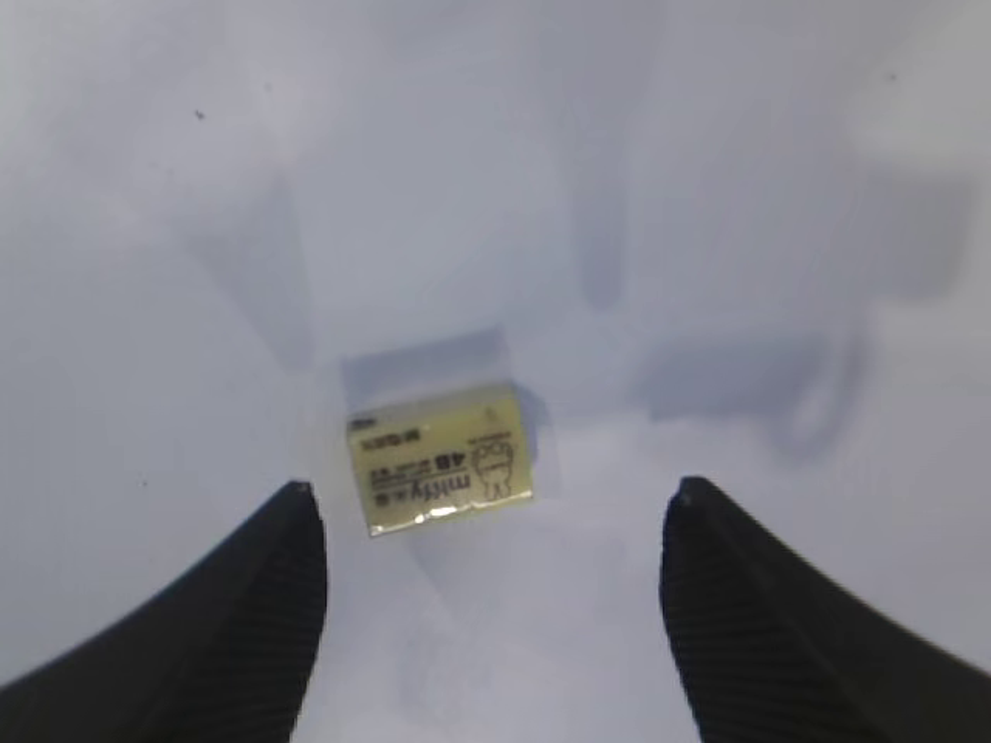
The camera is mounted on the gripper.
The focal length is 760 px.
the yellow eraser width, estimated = 22 mm
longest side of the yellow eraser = 32 mm
